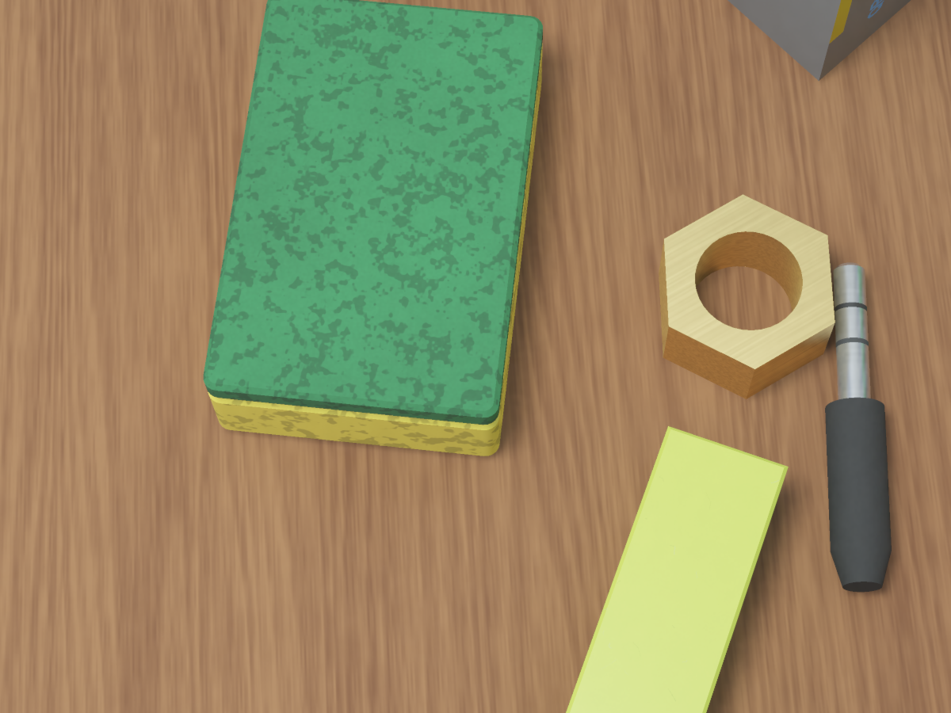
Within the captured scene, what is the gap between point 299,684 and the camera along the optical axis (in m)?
0.41

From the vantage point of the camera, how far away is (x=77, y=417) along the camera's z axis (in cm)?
43.2

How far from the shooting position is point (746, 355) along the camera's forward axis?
1.367 feet

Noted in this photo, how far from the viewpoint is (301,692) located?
0.41 m

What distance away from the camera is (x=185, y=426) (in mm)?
431

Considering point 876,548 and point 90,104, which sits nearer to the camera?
point 876,548

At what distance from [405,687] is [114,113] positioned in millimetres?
138

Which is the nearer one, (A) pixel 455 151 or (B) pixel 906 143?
(A) pixel 455 151

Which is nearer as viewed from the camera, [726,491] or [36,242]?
[726,491]

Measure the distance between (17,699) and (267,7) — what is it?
145 mm

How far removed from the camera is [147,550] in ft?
1.38

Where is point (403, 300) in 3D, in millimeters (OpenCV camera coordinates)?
(-14, -11, 413)

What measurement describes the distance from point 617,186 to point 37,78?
0.410 feet

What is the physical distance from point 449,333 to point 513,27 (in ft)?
0.22

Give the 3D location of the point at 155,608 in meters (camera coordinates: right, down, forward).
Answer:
(-0.062, 0.048, 0.418)

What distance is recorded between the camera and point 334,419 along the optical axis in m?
0.42

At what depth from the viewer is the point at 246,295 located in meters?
0.41
